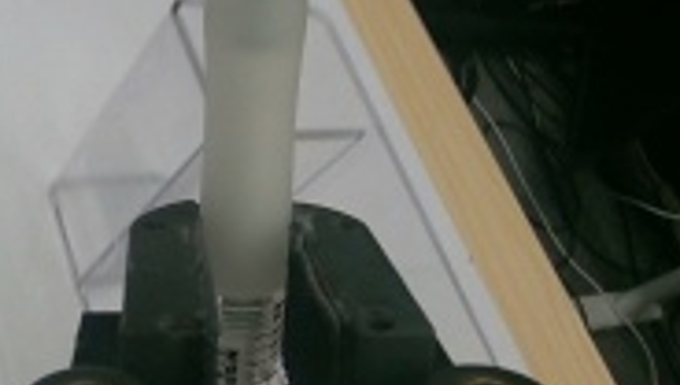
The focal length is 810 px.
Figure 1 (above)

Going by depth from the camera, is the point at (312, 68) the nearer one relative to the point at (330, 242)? No
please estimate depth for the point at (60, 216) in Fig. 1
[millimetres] 279
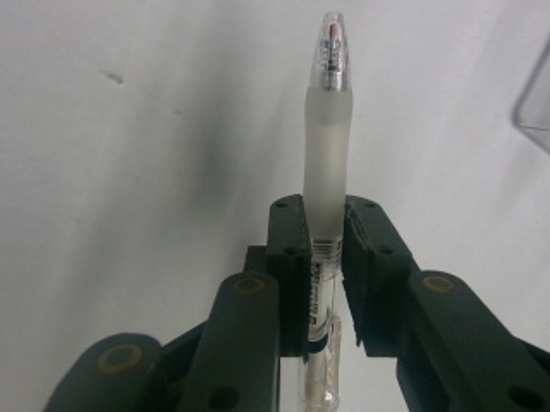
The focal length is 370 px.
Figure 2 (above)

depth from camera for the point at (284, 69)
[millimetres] 122
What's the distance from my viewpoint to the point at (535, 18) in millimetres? 160
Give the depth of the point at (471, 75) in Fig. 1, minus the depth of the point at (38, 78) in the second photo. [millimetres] 1744
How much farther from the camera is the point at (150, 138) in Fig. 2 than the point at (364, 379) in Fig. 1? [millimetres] 33
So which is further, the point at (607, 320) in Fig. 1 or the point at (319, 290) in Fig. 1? point at (607, 320) in Fig. 1
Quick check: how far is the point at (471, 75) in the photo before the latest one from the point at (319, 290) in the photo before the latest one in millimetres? 1792
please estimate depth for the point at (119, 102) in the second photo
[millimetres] 105
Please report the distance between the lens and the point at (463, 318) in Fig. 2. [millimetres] 60
